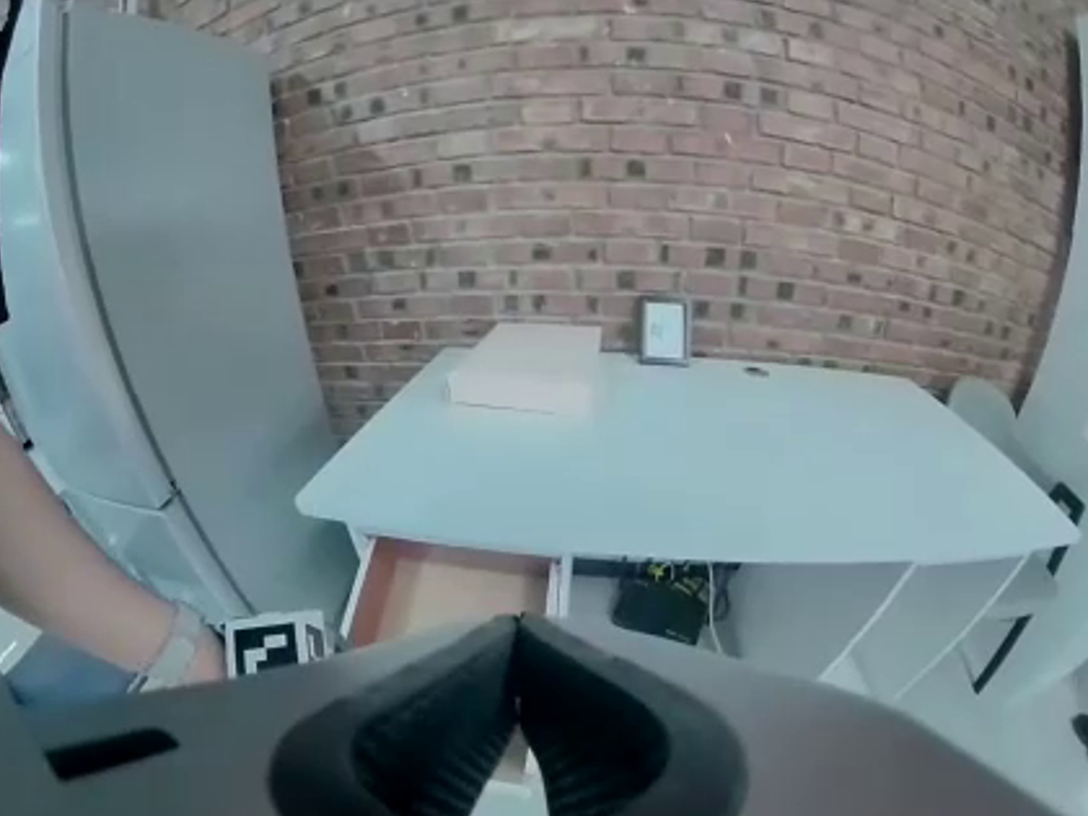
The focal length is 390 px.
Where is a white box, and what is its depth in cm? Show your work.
Position in the image: (527, 379)
Opposite edges: (461, 361), (598, 373)
Apparent size = sqrt((598 - 461)^2 + (373 - 361)^2) = 138 px
Actual size: about 24.1 cm
Depth = focal length * actual size / apparent size = 390 * 24.1 / 138 = 68.1 cm
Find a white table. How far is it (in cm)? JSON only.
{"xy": [731, 472], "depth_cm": 48.8}
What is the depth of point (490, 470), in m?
0.515
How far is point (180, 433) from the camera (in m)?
0.567
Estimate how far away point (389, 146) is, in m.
0.731
